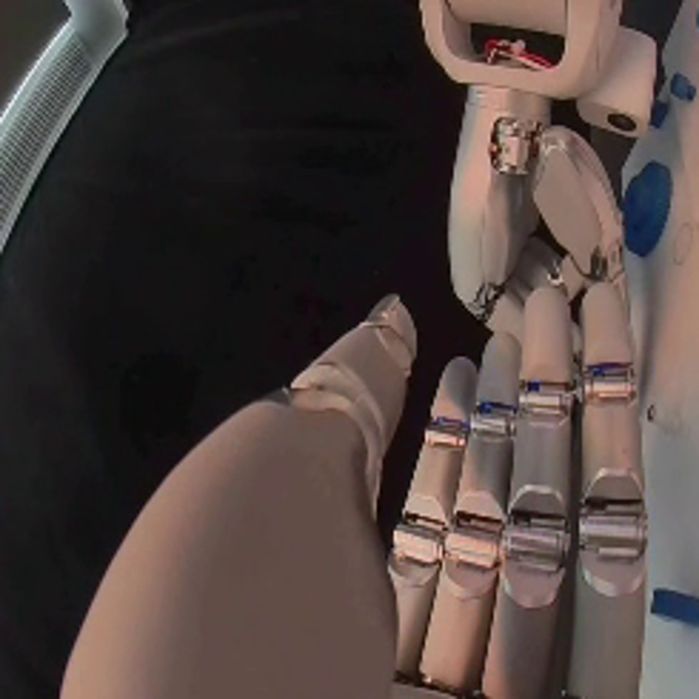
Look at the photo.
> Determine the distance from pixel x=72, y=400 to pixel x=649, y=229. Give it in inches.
37.6 in.
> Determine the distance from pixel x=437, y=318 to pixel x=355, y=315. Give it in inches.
5.2 in.
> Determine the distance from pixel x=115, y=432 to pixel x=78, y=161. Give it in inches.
30.0 in.
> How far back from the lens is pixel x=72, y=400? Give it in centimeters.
71.4 cm.
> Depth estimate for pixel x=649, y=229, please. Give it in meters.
0.247 m.
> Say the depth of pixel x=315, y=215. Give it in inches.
27.9 in.
